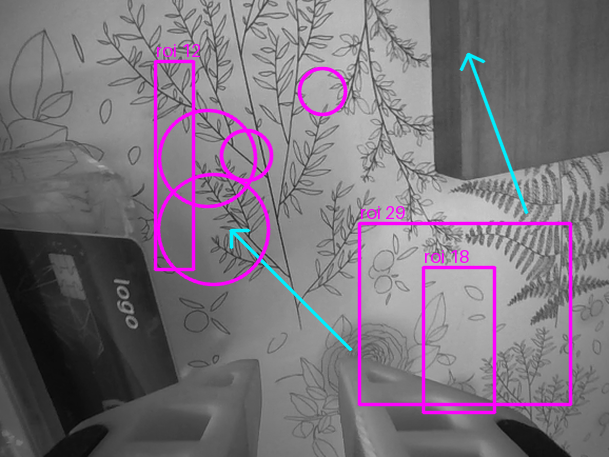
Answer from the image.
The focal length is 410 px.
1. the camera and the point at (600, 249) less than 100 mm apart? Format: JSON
{"result": false}
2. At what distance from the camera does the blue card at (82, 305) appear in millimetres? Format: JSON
{"result_mm": 90}
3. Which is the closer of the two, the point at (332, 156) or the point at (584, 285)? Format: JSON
{"result": "point at (332, 156)"}
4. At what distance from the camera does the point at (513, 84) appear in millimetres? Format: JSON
{"result_mm": 147}
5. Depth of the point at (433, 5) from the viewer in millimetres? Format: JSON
{"result_mm": 142}
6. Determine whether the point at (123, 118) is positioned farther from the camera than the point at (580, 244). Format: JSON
{"result": false}
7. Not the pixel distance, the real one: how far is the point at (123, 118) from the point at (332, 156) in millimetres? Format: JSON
{"result_mm": 71}
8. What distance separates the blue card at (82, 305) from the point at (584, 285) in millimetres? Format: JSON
{"result_mm": 220}
